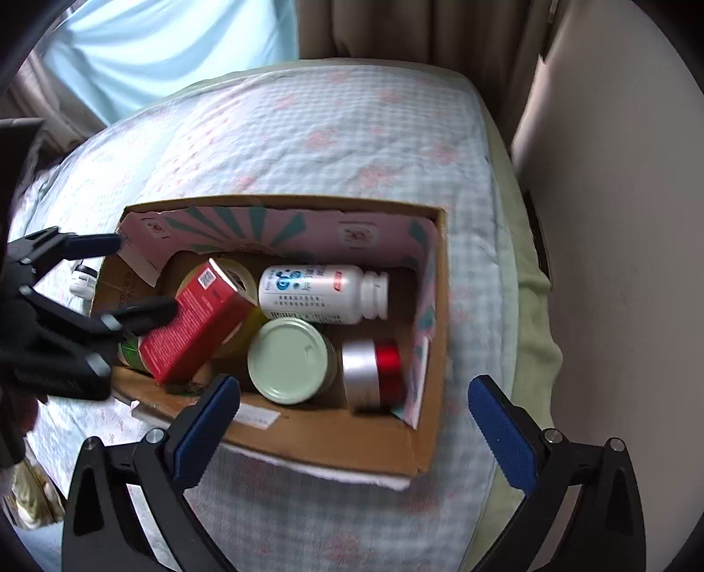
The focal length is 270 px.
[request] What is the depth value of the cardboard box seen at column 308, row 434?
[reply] It's roughly 15.9cm from the lens.
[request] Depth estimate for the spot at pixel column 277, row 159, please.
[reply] Roughly 31.7cm.
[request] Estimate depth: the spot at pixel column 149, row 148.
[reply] It's about 38.0cm away.
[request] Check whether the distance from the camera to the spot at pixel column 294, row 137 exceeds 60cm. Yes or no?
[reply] no
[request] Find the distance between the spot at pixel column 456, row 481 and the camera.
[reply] I'd estimate 19.1cm.
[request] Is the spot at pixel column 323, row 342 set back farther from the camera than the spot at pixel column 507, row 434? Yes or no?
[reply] yes
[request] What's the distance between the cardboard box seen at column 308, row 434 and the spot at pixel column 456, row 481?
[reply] My estimate is 14.9cm.
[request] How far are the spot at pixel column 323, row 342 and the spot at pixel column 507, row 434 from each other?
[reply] About 15.0cm, straight-line.
